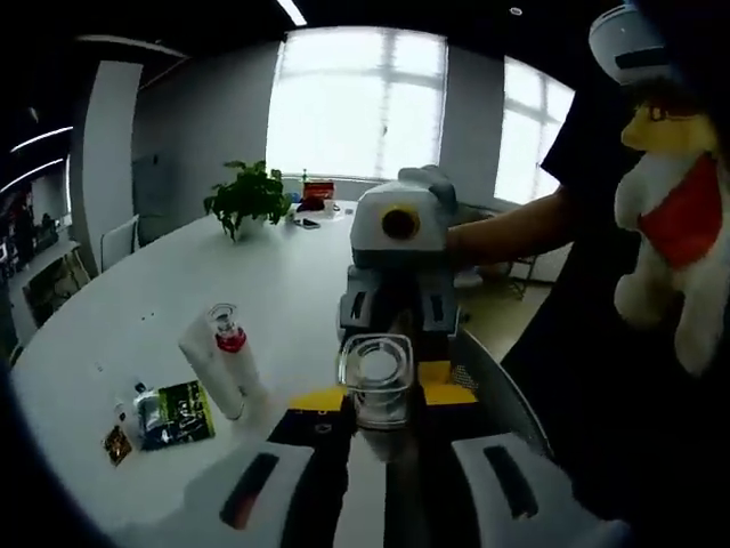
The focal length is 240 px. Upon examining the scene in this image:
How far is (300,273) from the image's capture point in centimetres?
71.9

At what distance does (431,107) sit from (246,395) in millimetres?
2635

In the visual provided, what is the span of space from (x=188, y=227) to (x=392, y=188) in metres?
1.440

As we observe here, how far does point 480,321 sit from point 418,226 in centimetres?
194.0

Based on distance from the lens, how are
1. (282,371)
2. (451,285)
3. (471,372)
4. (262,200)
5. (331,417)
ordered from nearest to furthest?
(331,417)
(451,285)
(471,372)
(282,371)
(262,200)

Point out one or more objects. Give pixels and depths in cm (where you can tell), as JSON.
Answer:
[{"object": "white table", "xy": [137, 308]}, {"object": "white tube", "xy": [216, 362], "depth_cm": 22.3}]

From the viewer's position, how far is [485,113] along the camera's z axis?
1.888m

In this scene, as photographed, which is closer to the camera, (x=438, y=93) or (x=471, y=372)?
(x=471, y=372)

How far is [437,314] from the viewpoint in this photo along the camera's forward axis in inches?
6.38

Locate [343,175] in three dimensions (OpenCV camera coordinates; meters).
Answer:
(-0.268, -0.995, 2.302)

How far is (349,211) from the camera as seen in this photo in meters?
1.547

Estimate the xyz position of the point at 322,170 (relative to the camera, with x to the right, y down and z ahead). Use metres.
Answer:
(-0.492, -1.049, 2.280)

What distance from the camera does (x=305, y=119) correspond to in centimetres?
203.6

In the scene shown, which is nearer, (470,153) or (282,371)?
(282,371)

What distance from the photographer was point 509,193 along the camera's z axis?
2.265m

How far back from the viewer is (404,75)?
1.822 metres

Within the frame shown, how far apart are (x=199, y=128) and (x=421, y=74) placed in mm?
2573

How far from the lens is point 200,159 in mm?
2083
